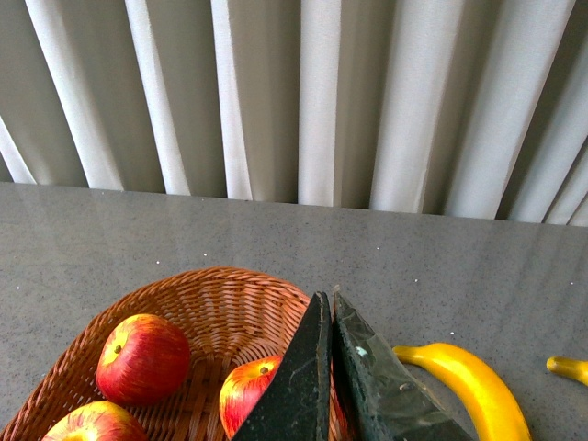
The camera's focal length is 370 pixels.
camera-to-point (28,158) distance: 66.7 centimeters
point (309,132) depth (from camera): 57.6 centimeters
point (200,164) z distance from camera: 65.8 centimeters
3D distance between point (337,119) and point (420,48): 14.5 centimeters
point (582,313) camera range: 44.8 centimeters
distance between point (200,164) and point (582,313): 60.4 centimeters
